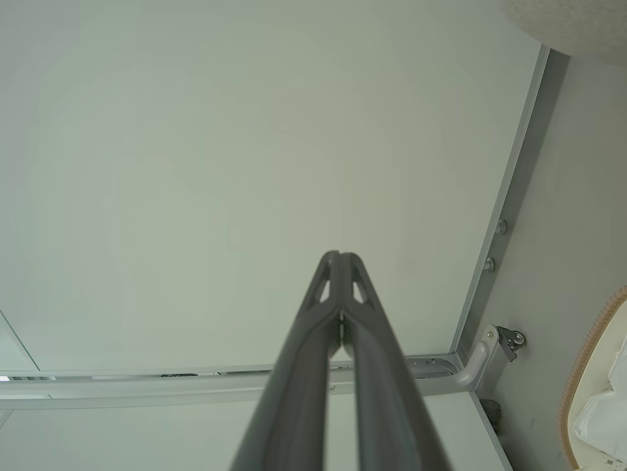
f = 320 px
Question: Straight-line distance, the surface at (408, 222) to the surface at (219, 258), in cm? Answer in JSON.
Answer: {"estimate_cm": 42.1}

Question: distance from camera to the surface at (567, 358), in cm? Answer in JSON.
Answer: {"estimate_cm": 57.2}

Question: The surface at (435, 146) vs the surface at (455, 50), which is nearer the lens? Answer in JSON.
Answer: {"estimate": "surface at (455, 50)"}

